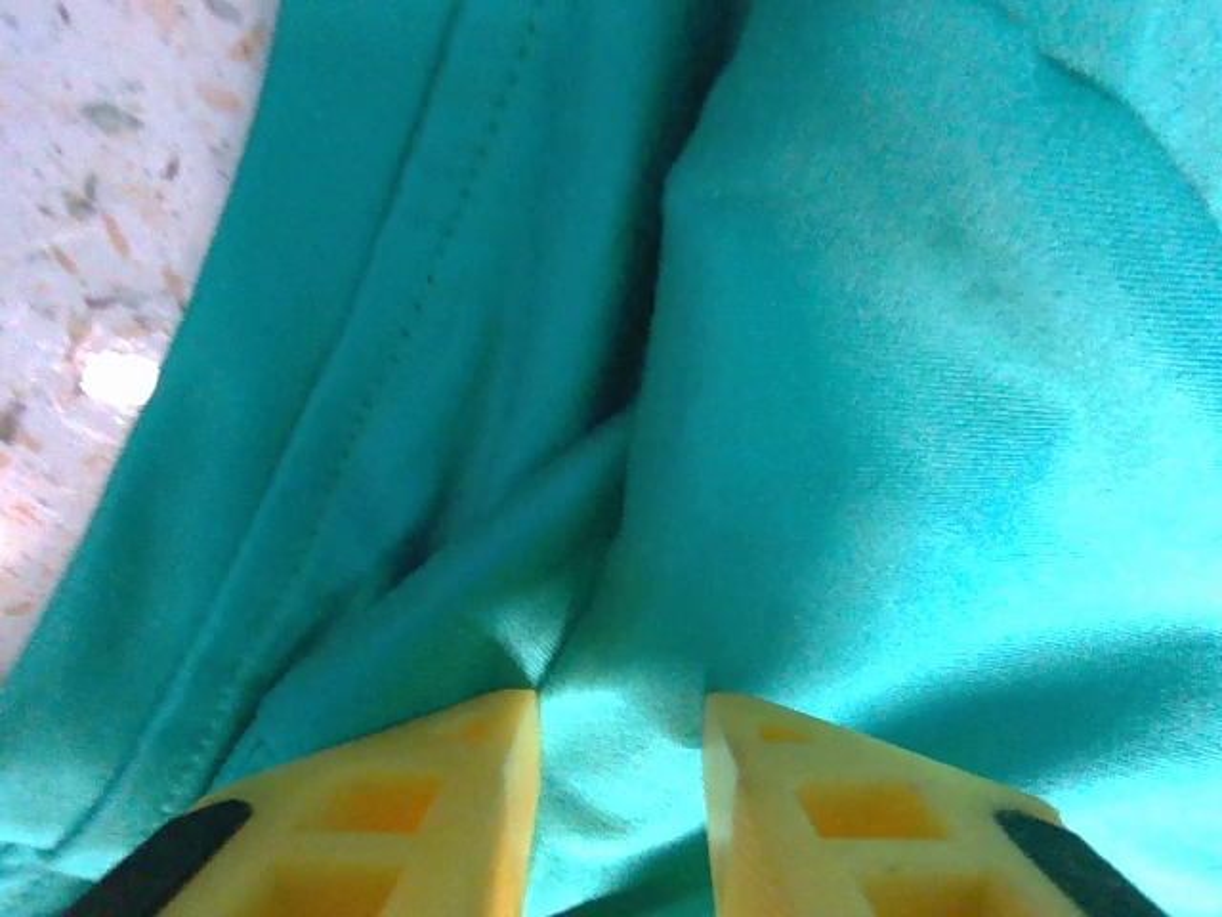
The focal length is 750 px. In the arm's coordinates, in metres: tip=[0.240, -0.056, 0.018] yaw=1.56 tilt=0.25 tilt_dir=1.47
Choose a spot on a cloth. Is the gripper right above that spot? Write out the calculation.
Cloth: at (646, 354)
Going straight down, the gripper lands at: (621, 730)
Offset right in the picture ≈ 0.003 m
Offset up in the picture ≈ 0.048 m
Picture right, in the arm's axes = (cos(yaw), sin(yaw)) = (cos(1.56), sin(1.56)) = (0.011, 1.000)
Picture up, in the arm's axes = (-sin(yaw), cos(yaw)) = (-1.000, 0.011)
Move = offset right × picture right + offset up × picture up = 0.003 × (0.011, 1.000) + 0.048 × (-1.000, 0.011) = (-0.048, 0.004) m
New position = tip + move = (0.240, -0.056) + (-0.048, 0.004) = (0.192, -0.052) m
Length of the move = √((-0.048)² + 0.004²) = 0.048 m
Lined up (within 0.02 m)? 0.048 ≥ 0.02, so no
